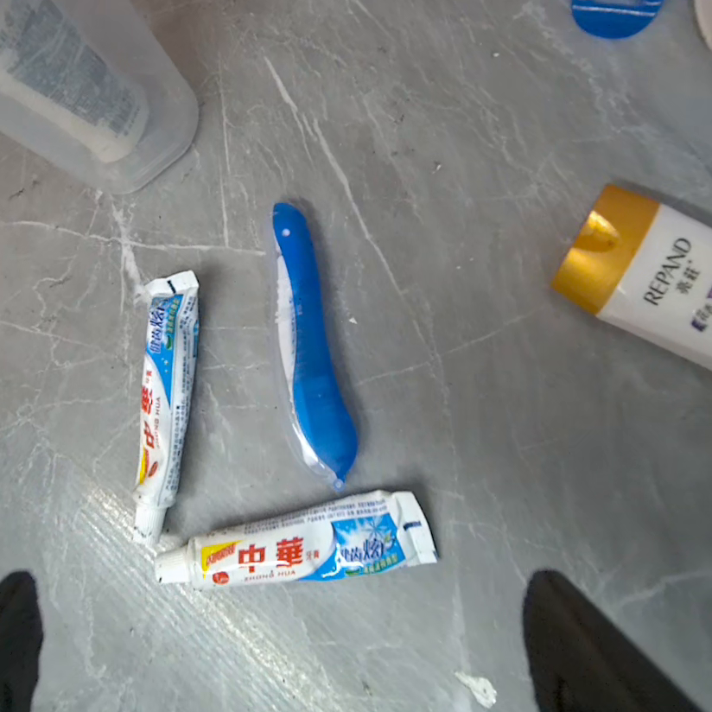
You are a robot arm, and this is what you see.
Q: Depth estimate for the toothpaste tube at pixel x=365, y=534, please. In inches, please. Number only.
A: 8.4
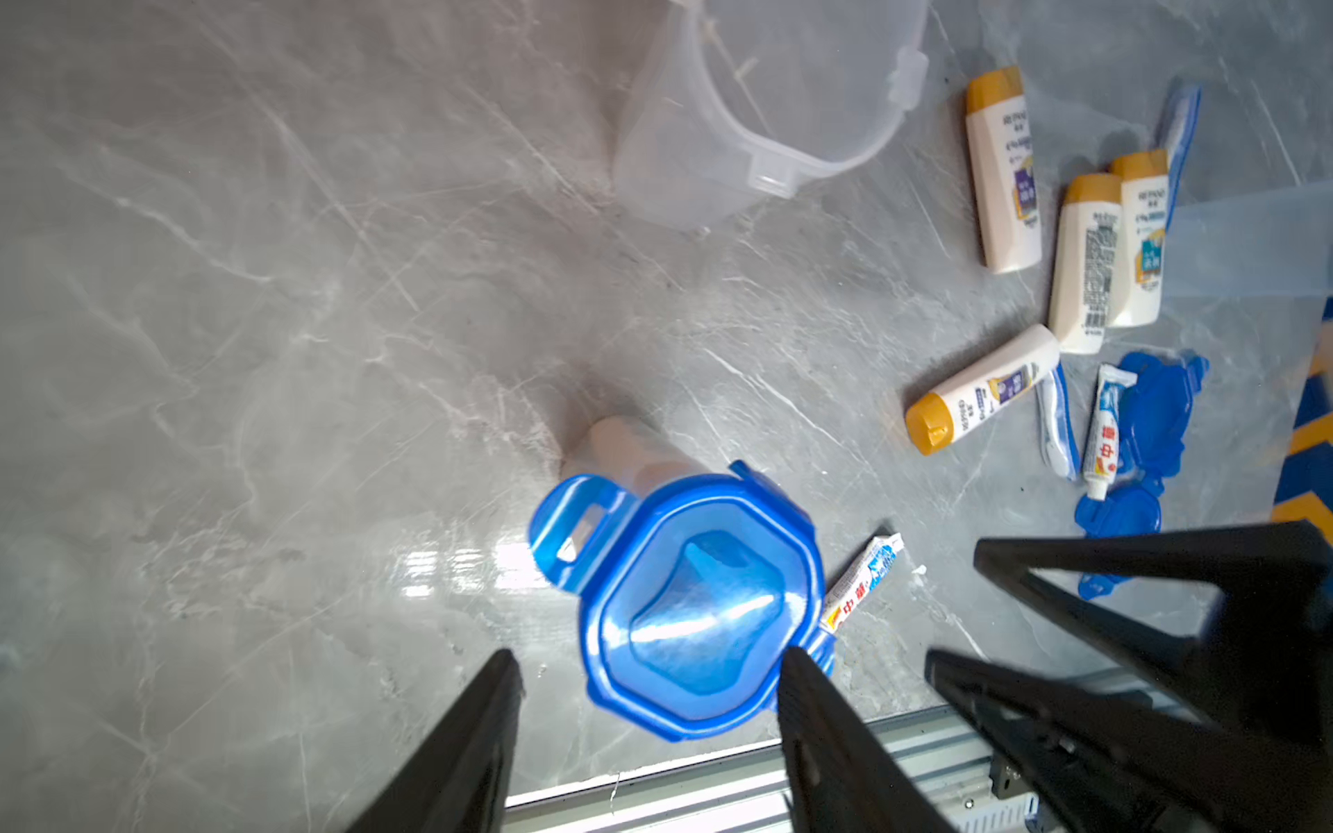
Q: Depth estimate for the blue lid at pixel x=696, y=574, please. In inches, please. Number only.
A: 5.8
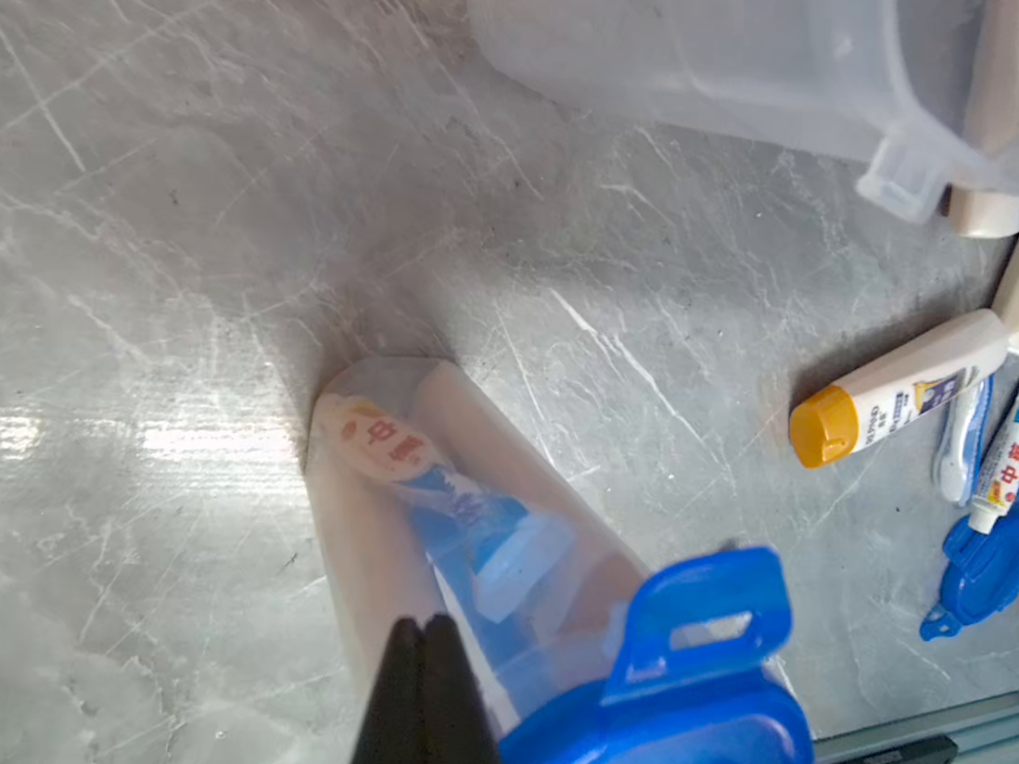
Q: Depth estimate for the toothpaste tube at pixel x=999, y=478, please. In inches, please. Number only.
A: 15.4
